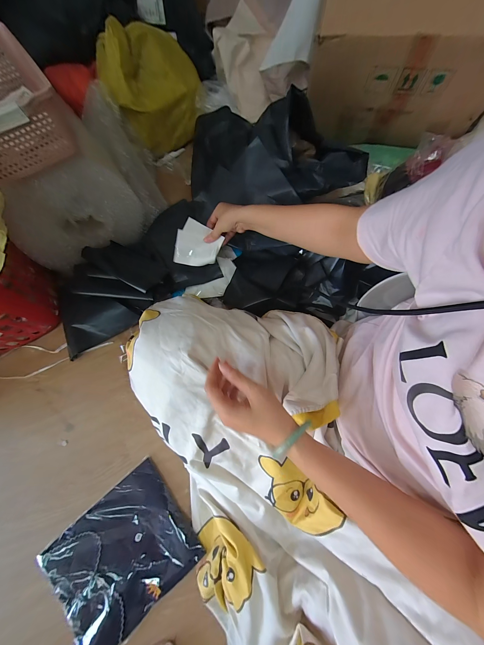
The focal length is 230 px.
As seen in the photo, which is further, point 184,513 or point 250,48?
point 250,48

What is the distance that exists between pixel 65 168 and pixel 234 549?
78.2cm

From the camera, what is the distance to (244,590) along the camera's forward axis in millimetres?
369

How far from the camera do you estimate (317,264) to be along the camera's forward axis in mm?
541

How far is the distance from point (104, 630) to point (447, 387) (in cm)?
69.6

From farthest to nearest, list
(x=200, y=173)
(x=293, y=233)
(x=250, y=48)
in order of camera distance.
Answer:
(x=250, y=48)
(x=200, y=173)
(x=293, y=233)

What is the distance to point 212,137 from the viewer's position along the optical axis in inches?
23.79

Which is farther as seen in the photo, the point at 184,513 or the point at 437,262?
the point at 184,513

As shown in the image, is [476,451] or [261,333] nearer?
[476,451]

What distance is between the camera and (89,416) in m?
0.559

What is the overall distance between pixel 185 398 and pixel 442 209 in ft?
1.263

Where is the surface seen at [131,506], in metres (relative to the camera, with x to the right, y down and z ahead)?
(-0.238, 0.396, 0.488)

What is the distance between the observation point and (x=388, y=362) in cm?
27.6

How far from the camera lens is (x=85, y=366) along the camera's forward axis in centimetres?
60.0

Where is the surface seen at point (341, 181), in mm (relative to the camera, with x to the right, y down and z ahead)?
(219, -310, 498)

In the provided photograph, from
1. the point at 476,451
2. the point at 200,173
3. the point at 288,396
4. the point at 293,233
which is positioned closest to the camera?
the point at 476,451

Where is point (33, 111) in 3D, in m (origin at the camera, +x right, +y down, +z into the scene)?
(-0.331, -0.335, 0.361)

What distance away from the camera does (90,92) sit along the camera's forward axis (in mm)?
634

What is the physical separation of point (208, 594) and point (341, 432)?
402 millimetres

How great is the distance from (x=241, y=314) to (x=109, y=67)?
82.3 cm

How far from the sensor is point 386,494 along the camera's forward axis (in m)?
0.266

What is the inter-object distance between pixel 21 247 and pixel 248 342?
557mm

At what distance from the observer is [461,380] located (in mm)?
178
